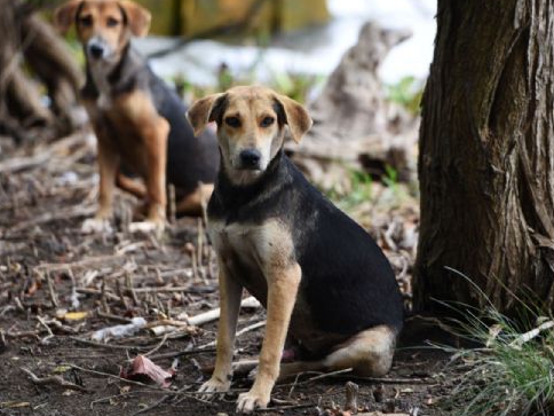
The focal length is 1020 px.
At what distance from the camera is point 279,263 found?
4317 millimetres

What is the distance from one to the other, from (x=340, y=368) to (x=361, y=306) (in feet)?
1.02

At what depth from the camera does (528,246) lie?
4.86 m

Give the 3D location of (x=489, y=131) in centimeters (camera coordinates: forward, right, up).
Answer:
(470, 98, 35)

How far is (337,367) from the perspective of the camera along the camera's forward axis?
4525mm

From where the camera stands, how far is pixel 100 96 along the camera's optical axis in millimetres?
7433

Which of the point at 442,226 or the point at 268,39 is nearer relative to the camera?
the point at 442,226

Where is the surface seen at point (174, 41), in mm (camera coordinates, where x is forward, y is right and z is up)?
(15383, -1554, 2517)

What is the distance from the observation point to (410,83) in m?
11.5

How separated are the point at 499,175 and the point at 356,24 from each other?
39.1 ft

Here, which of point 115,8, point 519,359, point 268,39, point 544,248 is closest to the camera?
point 519,359

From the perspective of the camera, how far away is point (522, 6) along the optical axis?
456 centimetres

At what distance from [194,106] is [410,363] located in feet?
5.16

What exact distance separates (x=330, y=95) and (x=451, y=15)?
167 inches

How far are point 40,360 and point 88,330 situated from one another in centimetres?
49

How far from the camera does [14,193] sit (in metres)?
8.64

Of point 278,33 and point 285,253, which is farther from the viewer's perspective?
point 278,33

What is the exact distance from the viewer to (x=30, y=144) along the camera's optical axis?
34.4ft

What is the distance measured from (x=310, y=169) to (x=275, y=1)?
9.15 metres

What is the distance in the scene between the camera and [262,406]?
13.8 feet

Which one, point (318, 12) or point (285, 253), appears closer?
point (285, 253)

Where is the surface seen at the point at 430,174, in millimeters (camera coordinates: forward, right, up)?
(4947, 747, 161)

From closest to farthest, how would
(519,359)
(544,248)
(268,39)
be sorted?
(519,359)
(544,248)
(268,39)
